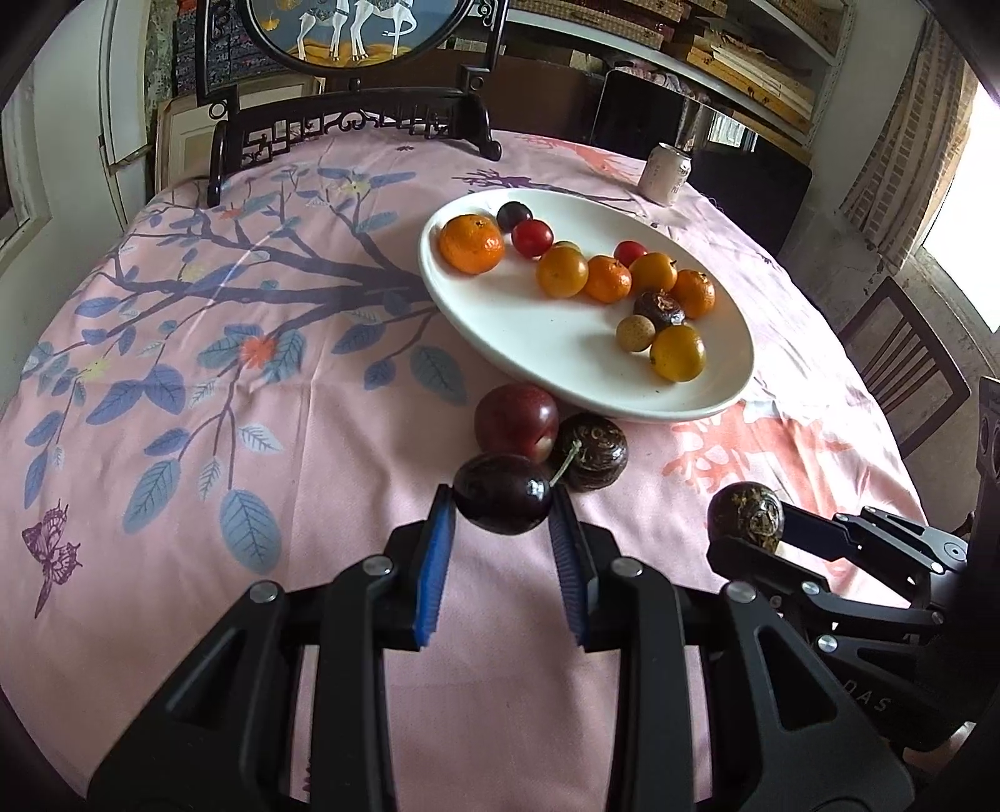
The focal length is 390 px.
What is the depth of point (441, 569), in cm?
9.5
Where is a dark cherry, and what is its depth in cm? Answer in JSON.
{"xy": [501, 491], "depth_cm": 10.9}
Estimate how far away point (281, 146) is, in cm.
35.6
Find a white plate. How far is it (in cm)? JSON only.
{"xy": [560, 345], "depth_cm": 23.4}
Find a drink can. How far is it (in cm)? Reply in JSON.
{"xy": [668, 167], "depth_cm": 43.8}
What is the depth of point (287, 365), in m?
0.19
